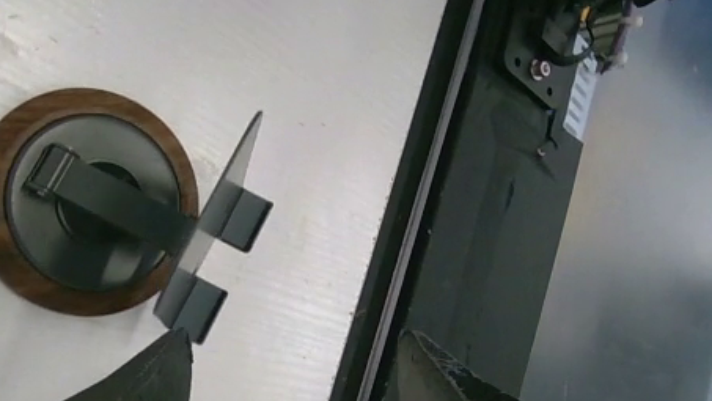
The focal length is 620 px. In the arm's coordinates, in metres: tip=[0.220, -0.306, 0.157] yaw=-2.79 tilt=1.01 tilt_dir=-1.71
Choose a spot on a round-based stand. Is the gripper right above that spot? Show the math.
Round-based stand: pixel (62, 257)
Going straight down, the gripper lands at: (101, 303)
Offset right in the picture ≈ -0.017 m
Offset up in the picture ≈ 0.019 m
Picture right, in the arm's axes = (cos(yaw), sin(yaw)) = (cos(-2.79), sin(-2.79)) = (-0.939, -0.344)
Picture up, in the arm's axes = (-sin(yaw), cos(yaw)) = (0.344, -0.939)
Move = offset right · picture right + offset up · picture up = -0.017 · (-0.939, -0.344) + 0.019 · (0.344, -0.939) = (0.022, -0.012) m
Goal = tip + move = (0.220, -0.306) + (0.022, -0.012) = (0.242, -0.318) m
Length of the move = √(0.022² + (-0.012)²) = 0.025 m
Lined up (within 0.02 m)? 0.025 ≥ 0.02, so no
